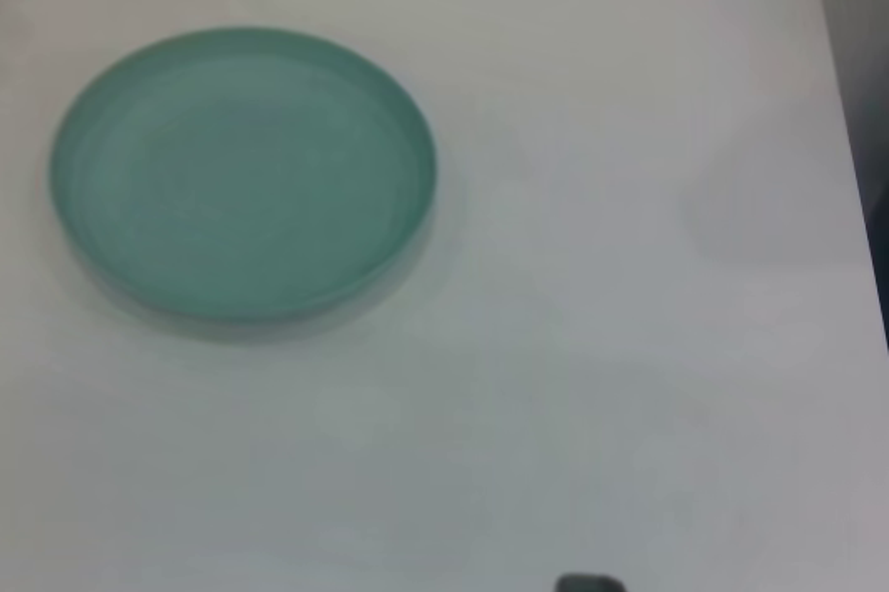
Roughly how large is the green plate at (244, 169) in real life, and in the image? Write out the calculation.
Real size ~ 20.4 cm
Opposite edges: (50, 175), (434, 175)
Size in the image = 434 - 50 = 384 px
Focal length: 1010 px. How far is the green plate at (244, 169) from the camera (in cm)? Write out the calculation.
Depth = focal length * real size / size in the image = 1010 * 20.4 / 384 = 53.7 cm
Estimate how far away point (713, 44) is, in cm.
63.9
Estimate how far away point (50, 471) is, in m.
0.467
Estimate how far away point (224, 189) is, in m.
0.551
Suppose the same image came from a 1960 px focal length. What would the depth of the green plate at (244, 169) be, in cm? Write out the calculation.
Depth = focal length * real size / size in the image = 1960 * 20.4 / 384 = 104.1 cm
